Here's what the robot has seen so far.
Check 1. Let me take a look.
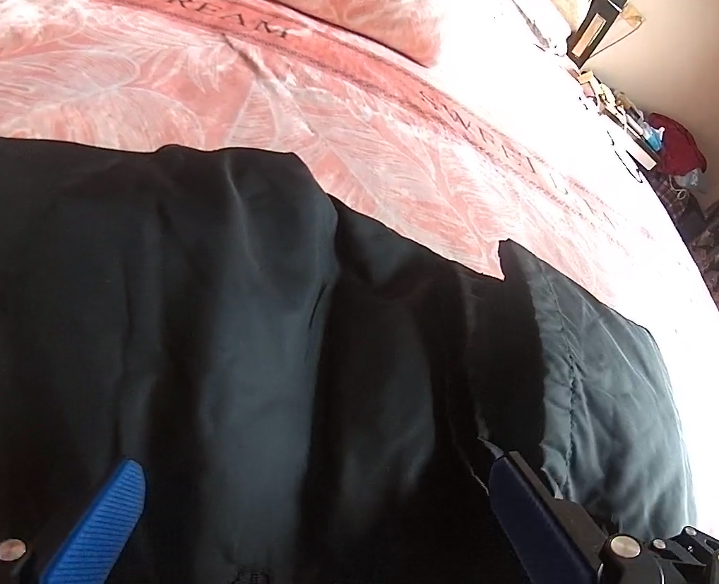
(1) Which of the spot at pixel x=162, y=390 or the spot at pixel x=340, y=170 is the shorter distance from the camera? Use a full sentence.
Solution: When the spot at pixel x=162, y=390 and the spot at pixel x=340, y=170 are compared by distance to the camera, the closer is the spot at pixel x=162, y=390.
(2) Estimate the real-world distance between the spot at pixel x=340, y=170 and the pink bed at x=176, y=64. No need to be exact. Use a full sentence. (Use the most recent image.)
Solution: The segment joining the spot at pixel x=340, y=170 and the pink bed at x=176, y=64 has a length of 7in.
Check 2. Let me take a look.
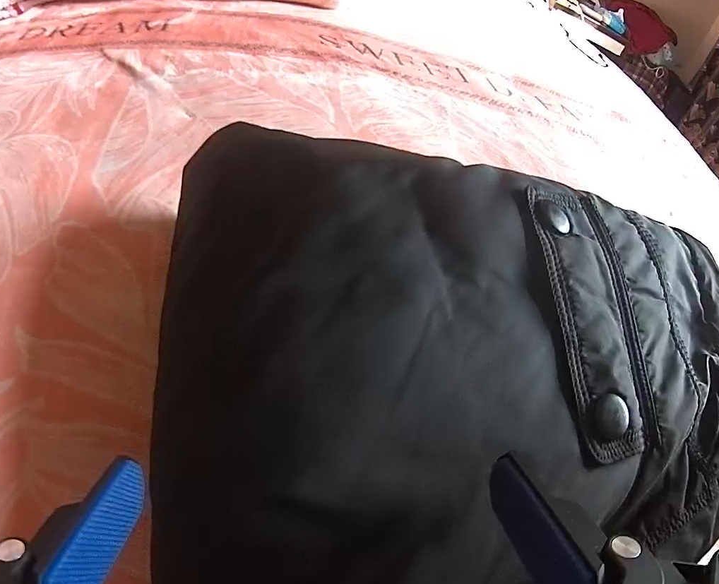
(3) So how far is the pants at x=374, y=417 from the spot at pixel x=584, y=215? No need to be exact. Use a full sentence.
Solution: The spot at pixel x=584, y=215 lies at a distance from the pants at x=374, y=417 of about 6in.
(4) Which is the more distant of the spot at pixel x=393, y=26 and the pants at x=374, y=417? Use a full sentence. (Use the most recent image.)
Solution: Of the spot at pixel x=393, y=26 and the pants at x=374, y=417, the camera is farther from the spot at pixel x=393, y=26.
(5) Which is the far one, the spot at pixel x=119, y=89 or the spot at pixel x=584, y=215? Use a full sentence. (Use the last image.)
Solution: Of the spot at pixel x=119, y=89 and the spot at pixel x=584, y=215, the one with the larger depth is the spot at pixel x=119, y=89.
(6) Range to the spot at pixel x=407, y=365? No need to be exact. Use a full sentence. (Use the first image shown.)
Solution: The spot at pixel x=407, y=365 lies at roughly 8in from the camera.
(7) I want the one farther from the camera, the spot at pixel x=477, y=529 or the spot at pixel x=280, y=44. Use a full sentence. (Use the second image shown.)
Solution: In terms of distance to the camera, between the spot at pixel x=477, y=529 and the spot at pixel x=280, y=44 the larger belongs to the spot at pixel x=280, y=44.
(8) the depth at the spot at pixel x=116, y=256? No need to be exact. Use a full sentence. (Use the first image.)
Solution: The camera sees the spot at pixel x=116, y=256 at a depth of 6in.
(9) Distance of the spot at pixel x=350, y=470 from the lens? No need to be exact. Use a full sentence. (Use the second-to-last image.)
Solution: The camera sees the spot at pixel x=350, y=470 at a depth of 6in.
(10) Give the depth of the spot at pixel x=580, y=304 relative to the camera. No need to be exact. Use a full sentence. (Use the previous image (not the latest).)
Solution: The camera sees the spot at pixel x=580, y=304 at a depth of 10in.
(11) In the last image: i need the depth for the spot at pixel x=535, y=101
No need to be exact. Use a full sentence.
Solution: Relative to the camera, the spot at pixel x=535, y=101 sits at a depth of 20in.
